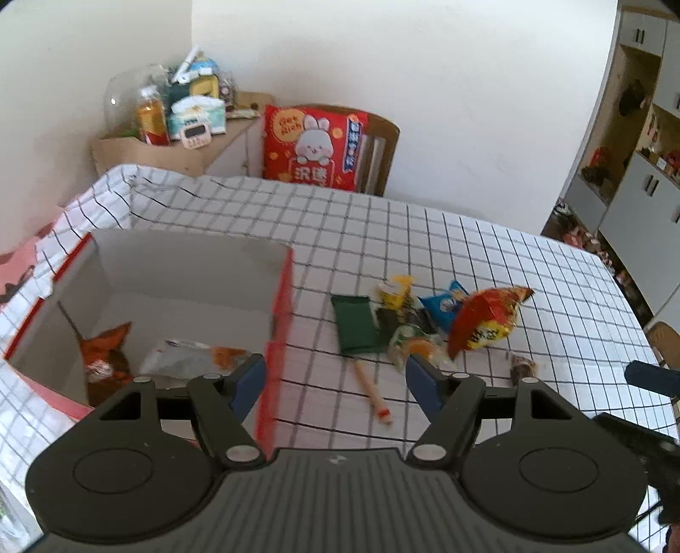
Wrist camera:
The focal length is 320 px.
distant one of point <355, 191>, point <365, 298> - point <355, 191>
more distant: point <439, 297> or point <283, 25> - point <283, 25>
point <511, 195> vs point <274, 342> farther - point <511, 195>
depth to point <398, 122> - 41.3 inches
